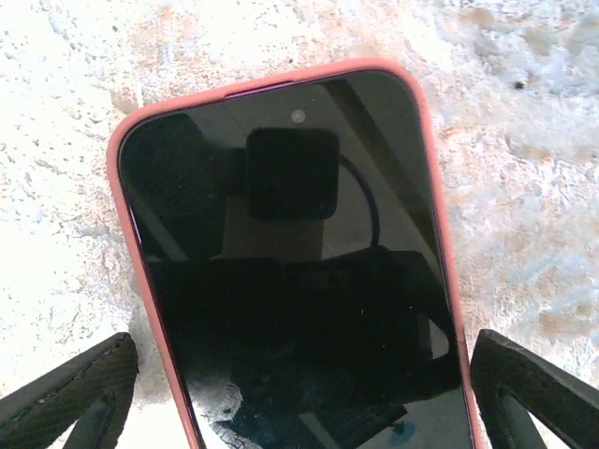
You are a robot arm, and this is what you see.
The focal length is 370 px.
Prompt: How far off is the spot at pixel [187, 326] from whoever took this picture?
[a] 0.02 m
[b] 0.05 m
[c] 0.09 m
[d] 0.17 m
Response: [c]

Prompt: How far away from the viewer does the salmon-pink case @ [442, 213] sit?
[a] 0.21 m
[b] 0.14 m
[c] 0.10 m
[d] 0.06 m
Response: [c]

Prompt: What depth does the camera see the spot at pixel [255, 150] at?
[a] 0.04 m
[b] 0.06 m
[c] 0.08 m
Response: [c]

Prompt: Could you work out the distance between the spot at pixel [187, 326] and the salmon-pink case @ [442, 213]?
[a] 0.34 m
[b] 0.15 m
[c] 0.07 m
[d] 0.73 m
Response: [c]

Prompt: Where along the depth axis is the spot at pixel [486, 278], counting from the camera?
[a] 0.19 m
[b] 0.10 m
Response: [b]

Prompt: What depth does the camera see the spot at pixel [35, 98] at?
[a] 0.05 m
[b] 0.09 m
Response: [b]

Prompt: How far is the spot at pixel [474, 435] from me, looking through this camera?
[a] 0.06 m
[b] 0.02 m
[c] 0.04 m
[d] 0.10 m
Response: [d]

Prompt: If I'm looking through this camera, how far away is the spot at pixel [483, 414]?
[a] 0.01 m
[b] 0.02 m
[c] 0.09 m
[d] 0.04 m
Response: [c]

